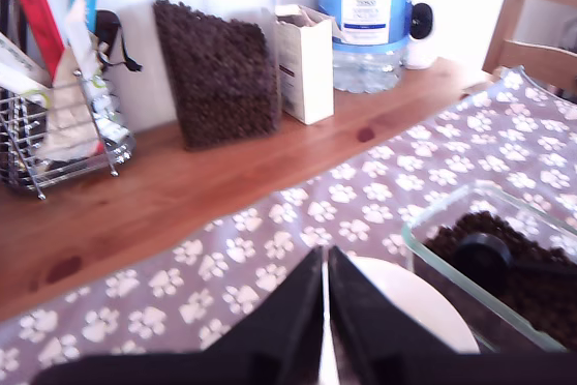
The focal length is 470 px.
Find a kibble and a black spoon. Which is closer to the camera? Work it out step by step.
Kibble: at (222, 76), depth ≈ 59.9 cm
Black spoon: at (482, 257), depth ≈ 38.9 cm
Depths: 38.9 < 59.9
Answer: black spoon
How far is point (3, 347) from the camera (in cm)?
39.4
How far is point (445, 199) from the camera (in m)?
0.436
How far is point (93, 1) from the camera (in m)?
0.519
